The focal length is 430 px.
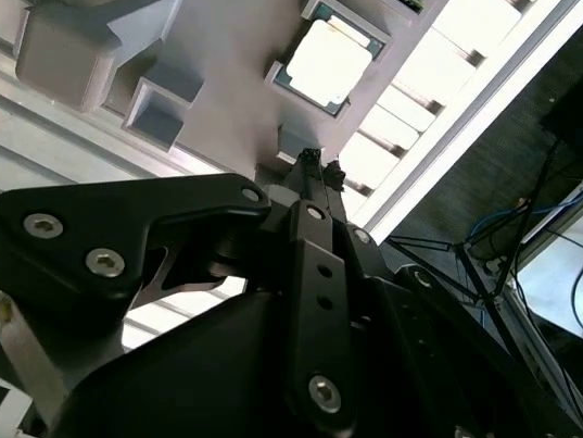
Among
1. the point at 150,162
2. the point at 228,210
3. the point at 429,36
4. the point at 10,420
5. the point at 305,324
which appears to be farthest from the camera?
the point at 10,420

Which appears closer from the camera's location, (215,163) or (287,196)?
(287,196)

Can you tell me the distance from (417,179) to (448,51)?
96 millimetres

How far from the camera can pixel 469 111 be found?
30.7cm

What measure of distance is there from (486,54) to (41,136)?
0.321 metres

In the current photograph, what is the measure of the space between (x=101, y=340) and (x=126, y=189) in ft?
0.110

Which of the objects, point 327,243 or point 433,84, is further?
point 433,84

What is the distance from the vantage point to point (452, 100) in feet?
0.994

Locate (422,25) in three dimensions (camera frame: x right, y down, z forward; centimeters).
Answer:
(8.2, -12.1, 26.8)

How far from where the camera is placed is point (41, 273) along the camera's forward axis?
0.067 meters

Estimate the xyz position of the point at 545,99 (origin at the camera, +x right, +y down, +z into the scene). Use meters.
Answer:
(0.682, -0.321, 1.164)

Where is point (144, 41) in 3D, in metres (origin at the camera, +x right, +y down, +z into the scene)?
(-0.080, -0.096, 0.229)

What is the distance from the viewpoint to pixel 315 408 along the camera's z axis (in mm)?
62

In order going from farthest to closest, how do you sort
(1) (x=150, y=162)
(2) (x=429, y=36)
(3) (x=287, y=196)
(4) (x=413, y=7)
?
1. (1) (x=150, y=162)
2. (2) (x=429, y=36)
3. (4) (x=413, y=7)
4. (3) (x=287, y=196)

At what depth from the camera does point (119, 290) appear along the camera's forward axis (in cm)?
7.0

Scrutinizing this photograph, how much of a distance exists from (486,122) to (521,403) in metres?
0.265

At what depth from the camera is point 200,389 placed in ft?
0.209

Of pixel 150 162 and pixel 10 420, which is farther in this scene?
pixel 10 420

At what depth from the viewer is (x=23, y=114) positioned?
305 mm

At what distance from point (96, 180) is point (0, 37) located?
11.8 cm

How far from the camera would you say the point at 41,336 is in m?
0.068

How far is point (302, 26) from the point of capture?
26.8 cm
